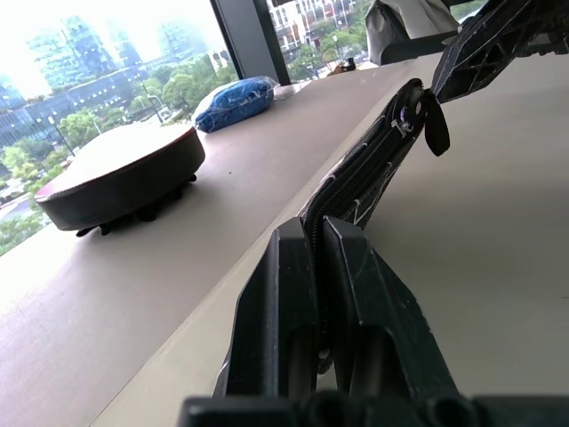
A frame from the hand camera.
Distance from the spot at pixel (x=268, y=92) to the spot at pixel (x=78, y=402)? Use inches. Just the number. 21.3
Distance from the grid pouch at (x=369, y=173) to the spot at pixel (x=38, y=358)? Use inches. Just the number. 10.3
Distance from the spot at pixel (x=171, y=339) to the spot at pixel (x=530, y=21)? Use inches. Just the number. 10.2
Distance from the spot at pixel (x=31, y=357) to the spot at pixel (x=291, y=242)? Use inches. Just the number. 10.6
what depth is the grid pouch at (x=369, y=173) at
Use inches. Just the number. 5.4
